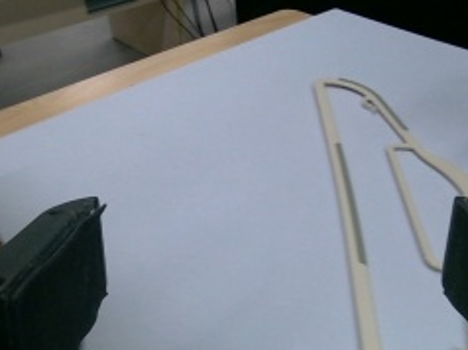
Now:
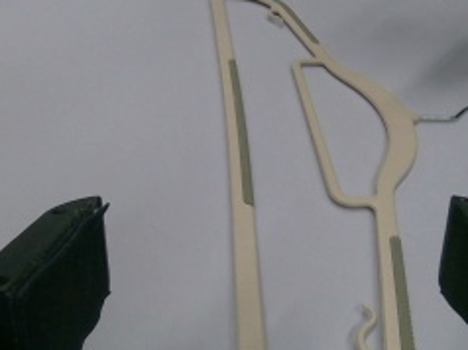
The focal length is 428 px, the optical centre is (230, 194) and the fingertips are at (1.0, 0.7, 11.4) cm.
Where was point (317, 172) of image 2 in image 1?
[413, 241]
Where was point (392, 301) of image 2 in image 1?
out of view
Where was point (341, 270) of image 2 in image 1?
[437, 319]
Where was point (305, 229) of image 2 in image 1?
[408, 286]
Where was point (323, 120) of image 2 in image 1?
[415, 198]
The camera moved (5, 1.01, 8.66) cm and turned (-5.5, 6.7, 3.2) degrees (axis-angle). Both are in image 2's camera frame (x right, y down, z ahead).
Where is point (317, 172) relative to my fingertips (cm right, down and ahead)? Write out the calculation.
Same point in image 1: (413, 241)
Lens distortion: small
With the camera's turn undone = (413, 241) rotated by (5.5, -6.7, -3.2) degrees = (357, 190)
Disparity in x = 357 − 317 = 40 px
Pixels from centre = 357 − 230 = 127 px
Depth = (focal length × move right − pixels from centre × move ahead) / disparity = (428 × 5 − 127 × 8.66) / 40 = (2140 − 1099.82) / 40 = 1040.18 / 40 = 26.0 cm
Right of the camera = (x − centre x) × depth / focal length = (317 − 230) × 26.0 / 428 = 5.3 cm
Down from the camera = (y − centre y) × depth / focal length = (172 − 194) × 26.0 / 428 = -1.3 cm
From the fingertips = (right, down, depth) − fingertips = (5.3, -1.3, 26.0) − (1.0, 0.7, 11.4) = (4.3, -2.0, 14.6) cm
Would the fingertips close on that exact spot? no
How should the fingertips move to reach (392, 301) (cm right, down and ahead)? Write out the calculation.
Same point in image 1: out of view, so can't triangulate
Estimated depth ≈ 19.2 cm
Right of the camera = (x − centre x) × depth / focal length = (392 − 230) × 19.2 / 428 = 7.3 cm
Down from the camera = (y − centre y) × depth / focal length = (301 − 194) × 19.2 / 428 = 4.8 cm
From the fingertips = (right, down, depth) − fingertips = (7.3, 4.8, 19.2) − (1.0, 0.7, 11.4) = (6.3, 4.1, 7.8) cm
Would the fingertips close on that exact spot? no
